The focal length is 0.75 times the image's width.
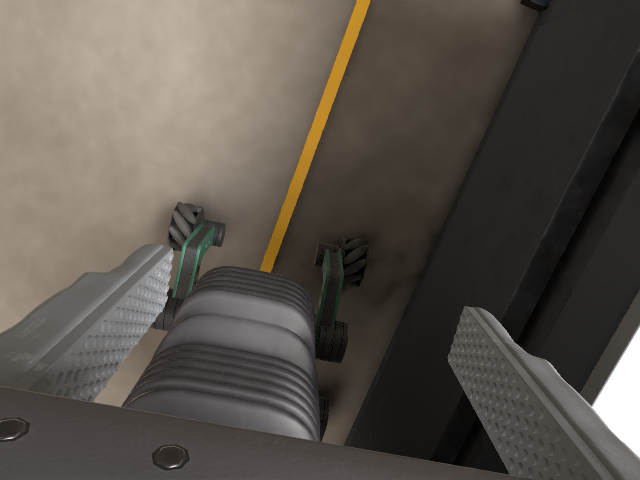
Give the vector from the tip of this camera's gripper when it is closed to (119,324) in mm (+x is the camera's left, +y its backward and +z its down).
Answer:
(53, 53, -2)

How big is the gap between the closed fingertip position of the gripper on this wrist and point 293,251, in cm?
106.4

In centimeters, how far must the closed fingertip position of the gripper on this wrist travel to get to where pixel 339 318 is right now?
112.9

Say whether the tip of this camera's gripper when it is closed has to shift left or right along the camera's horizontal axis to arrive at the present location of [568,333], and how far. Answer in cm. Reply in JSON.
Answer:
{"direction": "right", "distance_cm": 24.5}

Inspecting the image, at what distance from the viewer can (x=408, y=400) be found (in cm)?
92.6

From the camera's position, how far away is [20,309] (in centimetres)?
127.8

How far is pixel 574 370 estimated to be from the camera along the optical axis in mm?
448

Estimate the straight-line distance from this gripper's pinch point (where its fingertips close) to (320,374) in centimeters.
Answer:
120.7

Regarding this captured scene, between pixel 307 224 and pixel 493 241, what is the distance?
20.82 inches

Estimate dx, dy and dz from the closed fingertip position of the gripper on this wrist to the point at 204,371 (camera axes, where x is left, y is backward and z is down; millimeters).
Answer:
(159, -488, 158)

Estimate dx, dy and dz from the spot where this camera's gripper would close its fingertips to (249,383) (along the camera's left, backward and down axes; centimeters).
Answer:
(9.6, -48.7, 17.4)

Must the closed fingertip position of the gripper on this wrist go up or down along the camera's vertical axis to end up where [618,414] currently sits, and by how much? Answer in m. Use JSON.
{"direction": "down", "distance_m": 0.120}

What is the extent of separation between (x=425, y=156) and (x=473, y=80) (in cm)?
20.6

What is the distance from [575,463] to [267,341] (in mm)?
685

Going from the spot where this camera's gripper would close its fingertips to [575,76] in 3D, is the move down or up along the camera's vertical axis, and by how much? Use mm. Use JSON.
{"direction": "up", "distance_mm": 275}

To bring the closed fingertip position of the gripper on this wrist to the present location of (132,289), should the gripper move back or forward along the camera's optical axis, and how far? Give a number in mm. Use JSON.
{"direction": "back", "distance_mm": 47}

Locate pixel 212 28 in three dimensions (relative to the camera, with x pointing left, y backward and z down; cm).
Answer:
(24.6, -110.6, -48.5)

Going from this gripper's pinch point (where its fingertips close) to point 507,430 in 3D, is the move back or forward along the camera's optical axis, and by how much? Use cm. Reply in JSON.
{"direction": "back", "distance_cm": 4.8}

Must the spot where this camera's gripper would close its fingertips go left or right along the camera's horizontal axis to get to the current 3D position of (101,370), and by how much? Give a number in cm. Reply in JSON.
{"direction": "left", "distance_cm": 5.3}

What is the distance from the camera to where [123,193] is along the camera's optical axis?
1.202 meters
